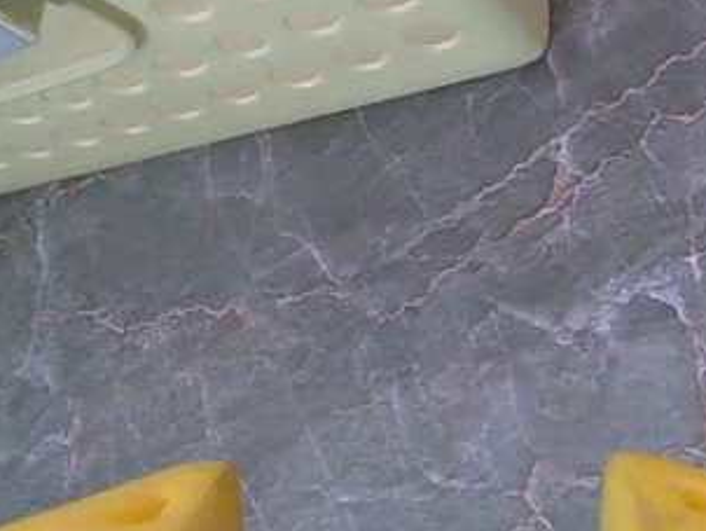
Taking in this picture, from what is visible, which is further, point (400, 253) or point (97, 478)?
point (97, 478)

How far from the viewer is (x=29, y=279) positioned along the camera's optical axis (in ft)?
0.76

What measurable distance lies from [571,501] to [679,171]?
0.06 meters

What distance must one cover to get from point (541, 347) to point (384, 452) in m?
0.03

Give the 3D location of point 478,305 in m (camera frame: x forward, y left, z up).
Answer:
(0.163, -0.022, -0.007)

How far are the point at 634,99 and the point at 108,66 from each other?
0.09 metres

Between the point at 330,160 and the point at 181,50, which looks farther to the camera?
the point at 330,160

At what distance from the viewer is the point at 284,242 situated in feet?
0.63

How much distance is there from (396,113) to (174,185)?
0.194 ft

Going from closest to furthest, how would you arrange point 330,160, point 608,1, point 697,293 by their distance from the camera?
point 697,293
point 608,1
point 330,160

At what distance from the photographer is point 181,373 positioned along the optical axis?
19.7 cm

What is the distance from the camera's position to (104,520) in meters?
0.08

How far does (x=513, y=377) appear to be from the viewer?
0.514ft

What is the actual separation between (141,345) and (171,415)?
19mm

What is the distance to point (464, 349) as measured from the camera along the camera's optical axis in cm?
16.3

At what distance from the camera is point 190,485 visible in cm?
8.8

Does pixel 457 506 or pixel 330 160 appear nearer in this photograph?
pixel 457 506

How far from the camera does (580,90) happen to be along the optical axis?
0.16 m

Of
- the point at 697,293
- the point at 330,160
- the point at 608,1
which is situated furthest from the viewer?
the point at 330,160

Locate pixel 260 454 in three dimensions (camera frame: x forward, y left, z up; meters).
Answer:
(0.181, 0.017, -0.036)

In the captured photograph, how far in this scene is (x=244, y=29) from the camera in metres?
0.15

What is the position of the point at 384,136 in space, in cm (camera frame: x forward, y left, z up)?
(18.4, -0.6, 2.6)

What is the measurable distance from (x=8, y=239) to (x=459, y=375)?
135mm
